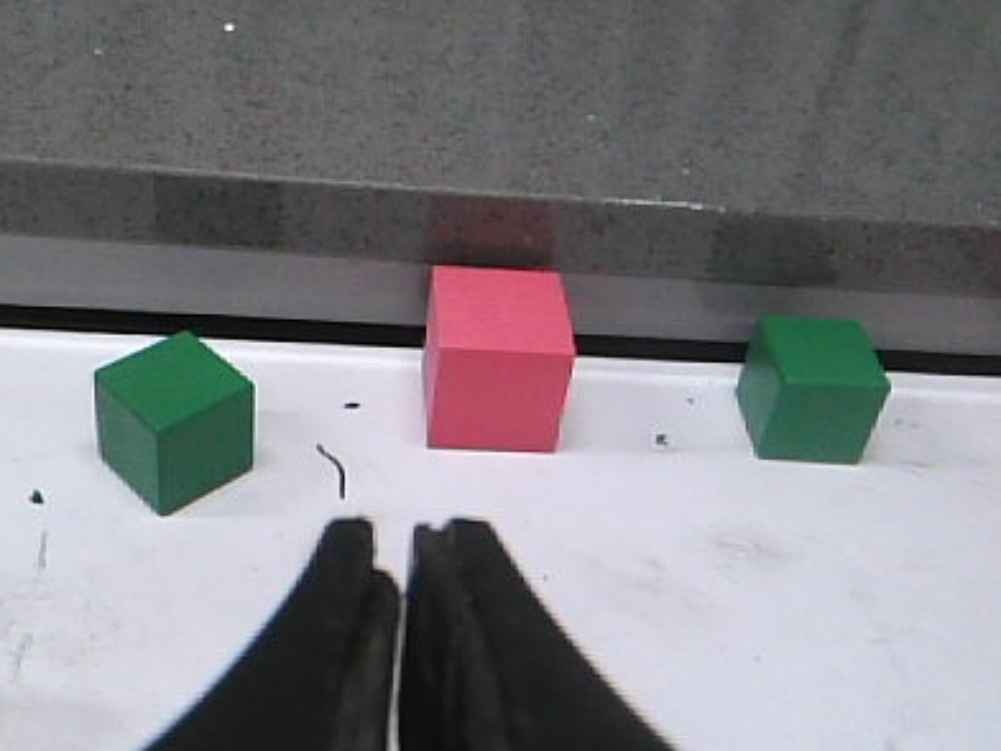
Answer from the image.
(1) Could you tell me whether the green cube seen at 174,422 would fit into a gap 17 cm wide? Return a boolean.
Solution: True
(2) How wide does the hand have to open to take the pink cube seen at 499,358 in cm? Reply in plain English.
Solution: The pink cube seen at 499,358 is approximately 6.3 cm in width.
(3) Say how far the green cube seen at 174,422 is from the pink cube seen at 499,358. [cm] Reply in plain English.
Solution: From the green cube seen at 174,422 to the pink cube seen at 499,358 it is 13.9 cm.
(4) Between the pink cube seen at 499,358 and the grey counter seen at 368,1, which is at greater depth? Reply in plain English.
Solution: Ranking the pink cube seen at 499,358 and the grey counter by depth, the farther comes out as the grey counter.
